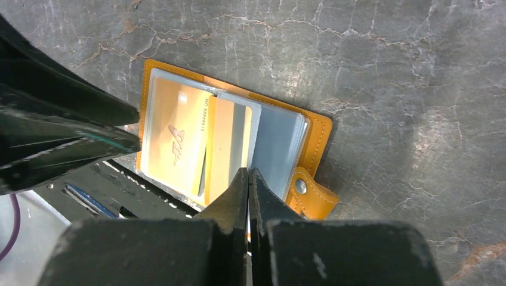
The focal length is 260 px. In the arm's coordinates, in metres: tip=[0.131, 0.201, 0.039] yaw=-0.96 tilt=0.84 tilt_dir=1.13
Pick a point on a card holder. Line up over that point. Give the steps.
Card holder: at (313, 202)
Spot straight below the gripper: (264, 164)
Offset right in the picture: about 0.033 m
Offset up in the picture: about -0.019 m
Picture right, in the arm's axes = (cos(yaw), sin(yaw)) = (cos(-0.96), sin(-0.96)) = (0.574, -0.819)
Picture up, in the arm's axes = (-sin(yaw), cos(yaw)) = (0.819, 0.574)
Move = offset right * picture right + offset up * picture up = 0.033 * (0.574, -0.819) + (-0.019) * (0.819, 0.574) = (0.003, -0.038) m
Goal = tip + move = (0.131, 0.201) + (0.003, -0.038) = (0.134, 0.163) m
Distance to move = sqrt(0.003^2 + (-0.038)^2) = 0.038 m
Lined up already (within 0.02 m)? 0.038 >= 0.02, so no
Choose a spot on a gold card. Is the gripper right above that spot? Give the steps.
Gold card: at (176, 135)
Spot straight below the gripper: (264, 164)
Offset right in the picture: about -0.080 m
Offset up in the picture: about 0.012 m
Picture right, in the arm's axes = (cos(yaw), sin(yaw)) = (cos(-0.96), sin(-0.96)) = (0.574, -0.819)
Picture up, in the arm's axes = (-sin(yaw), cos(yaw)) = (0.819, 0.574)
Move = offset right * picture right + offset up * picture up = -0.080 * (0.574, -0.819) + 0.012 * (0.819, 0.574) = (-0.036, 0.072) m
Goal = tip + move = (0.131, 0.201) + (-0.036, 0.072) = (0.095, 0.273) m
Distance to move = sqrt((-0.036)^2 + 0.072^2) = 0.080 m
Lined up (within 0.02 m)? 0.080 >= 0.02, so no
